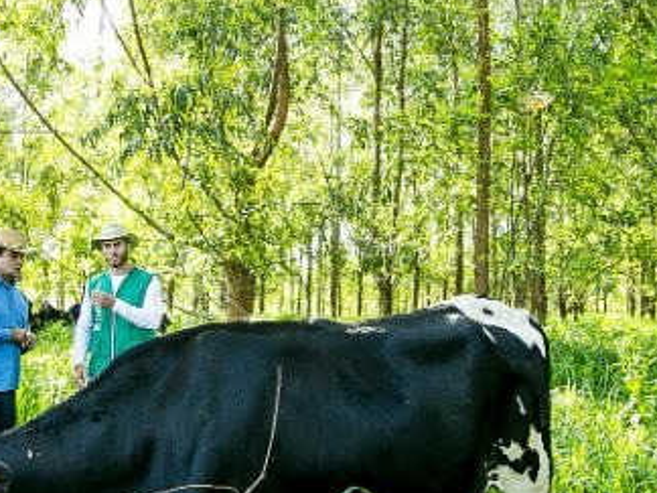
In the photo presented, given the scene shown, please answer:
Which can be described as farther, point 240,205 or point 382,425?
point 240,205

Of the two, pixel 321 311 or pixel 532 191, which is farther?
pixel 321 311

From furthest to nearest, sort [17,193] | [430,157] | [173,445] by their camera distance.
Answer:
[430,157] → [17,193] → [173,445]

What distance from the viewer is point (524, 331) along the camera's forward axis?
4632 mm

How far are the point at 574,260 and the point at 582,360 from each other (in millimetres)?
8036

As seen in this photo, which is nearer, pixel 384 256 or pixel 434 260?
pixel 384 256

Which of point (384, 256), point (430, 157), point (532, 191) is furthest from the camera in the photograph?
point (532, 191)

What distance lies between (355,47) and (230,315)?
9991 millimetres

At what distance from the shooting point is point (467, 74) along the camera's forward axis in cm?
1892

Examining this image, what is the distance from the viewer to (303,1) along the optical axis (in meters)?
11.6

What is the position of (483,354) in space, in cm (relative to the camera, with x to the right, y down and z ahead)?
(80, 56, 435)

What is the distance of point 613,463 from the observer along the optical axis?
5.04 m

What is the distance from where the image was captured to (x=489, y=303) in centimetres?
485

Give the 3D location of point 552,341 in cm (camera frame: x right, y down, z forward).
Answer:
(313, 134, 1176)

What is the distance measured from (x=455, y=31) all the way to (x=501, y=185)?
181 inches

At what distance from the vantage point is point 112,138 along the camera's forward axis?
11.0 m

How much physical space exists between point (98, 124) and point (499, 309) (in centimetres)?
616

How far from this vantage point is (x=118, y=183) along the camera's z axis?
11.8 meters

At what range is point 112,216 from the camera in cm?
1242

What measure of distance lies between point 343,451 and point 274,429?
42cm

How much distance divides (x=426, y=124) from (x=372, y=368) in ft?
33.4

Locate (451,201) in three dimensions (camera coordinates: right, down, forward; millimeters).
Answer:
(2256, -808, 15539)

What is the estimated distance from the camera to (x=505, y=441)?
4389mm
